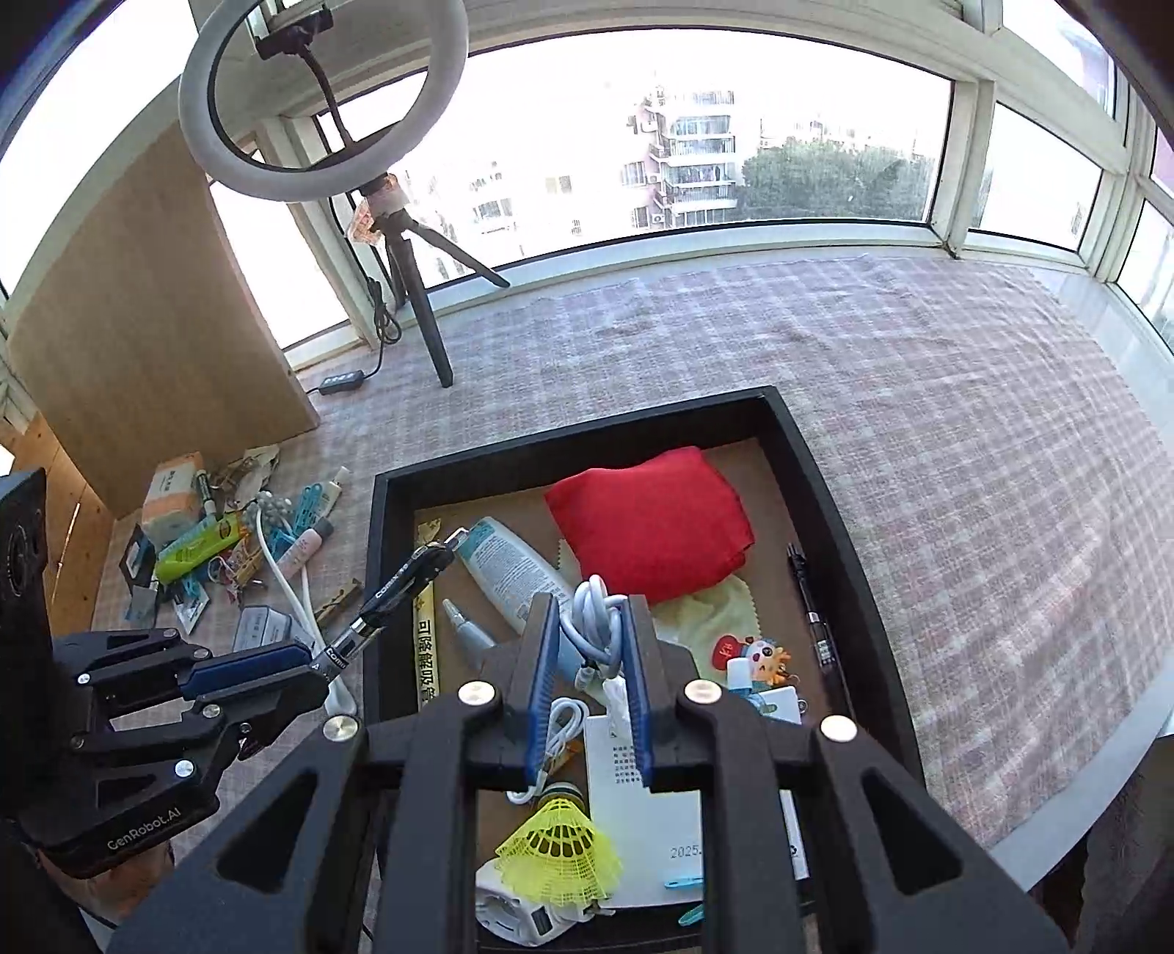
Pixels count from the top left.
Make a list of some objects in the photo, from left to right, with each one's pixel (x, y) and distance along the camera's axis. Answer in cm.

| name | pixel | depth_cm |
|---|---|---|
| white plastic bottle | [331, 491] | 37.8 |
| white plastic bottle | [508, 572] | 28.8 |
| yellow shuttlecock | [558, 858] | 18.1 |
| white calendar page | [656, 839] | 18.0 |
| red cloth | [669, 525] | 27.2 |
| cartoon figurine | [768, 660] | 23.8 |
| black tray | [843, 594] | 23.8 |

